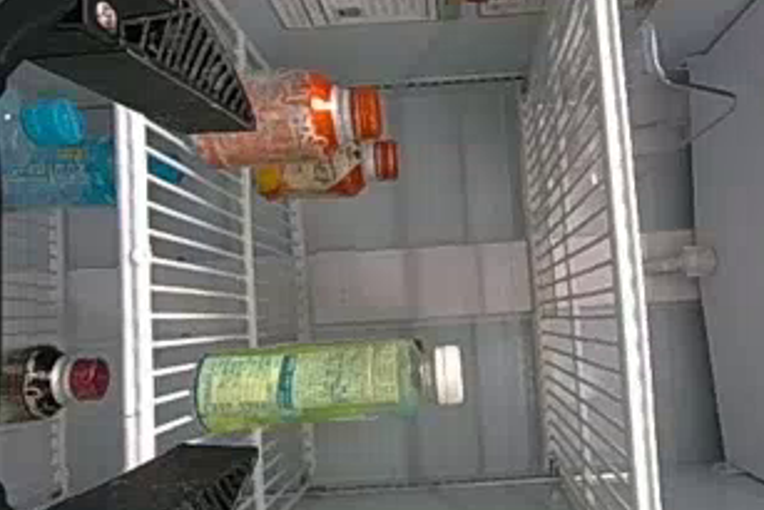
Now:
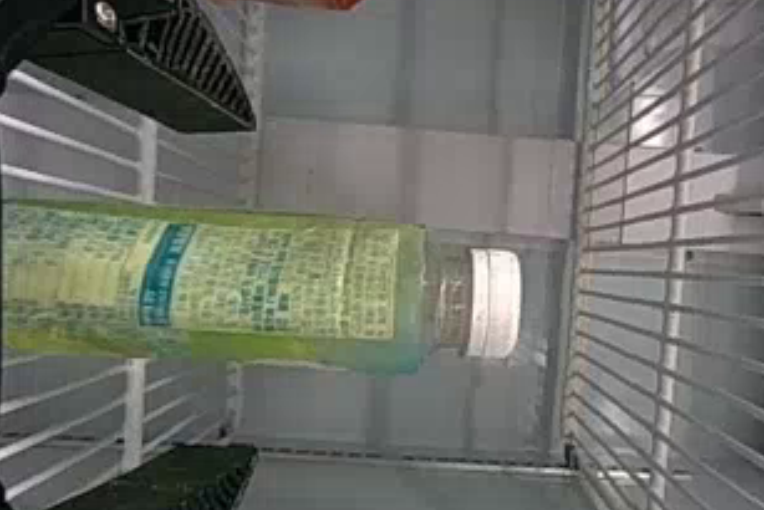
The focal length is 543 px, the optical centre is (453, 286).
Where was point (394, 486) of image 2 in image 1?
[427, 502]
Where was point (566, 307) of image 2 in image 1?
[537, 359]
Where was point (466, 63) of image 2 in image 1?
[442, 197]
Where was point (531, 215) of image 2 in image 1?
[502, 297]
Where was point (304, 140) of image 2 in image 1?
[337, 268]
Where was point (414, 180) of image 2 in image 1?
[416, 284]
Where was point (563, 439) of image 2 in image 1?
[548, 456]
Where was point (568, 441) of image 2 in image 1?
[551, 457]
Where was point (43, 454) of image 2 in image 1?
hidden
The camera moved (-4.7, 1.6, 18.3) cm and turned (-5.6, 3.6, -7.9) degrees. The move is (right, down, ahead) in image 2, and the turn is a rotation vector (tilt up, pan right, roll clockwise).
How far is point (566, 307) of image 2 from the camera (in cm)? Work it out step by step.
Match in image 1: (537, 359)
Lens distortion: small
With the camera's turn undone = (537, 359) rotated by (5.6, -3.6, 7.9) degrees = (495, 314)
Disparity in x = 495 - 566 = -71 px
Pixels from centre = 495 - 453 = 42 px
Depth = (focal length · move right - pixels from centre · move ahead) / disparity = (543 · (-4.7) - 42 · 18.3) / (-71) = (-2552.1 - 768.6) / (-71) = -3320.7 / (-71) = 46.8 cm
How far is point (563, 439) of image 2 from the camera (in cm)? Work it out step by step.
Match in image 1: (548, 456)
Lens distortion: small
With the camera's turn undone = (548, 456) rotated by (5.6, -3.6, 7.9) degrees = (491, 407)
Disparity in x = 491 - 563 = -72 px
Pixels from centre = 491 - 453 = 38 px
Depth = (focal length · move right - pixels from centre · move ahead) / disparity = (543 · (-4.7) - 38 · 18.3) / (-72) = (-2552.1 - 695.4) / (-72) = -3247.5 / (-72) = 45.1 cm
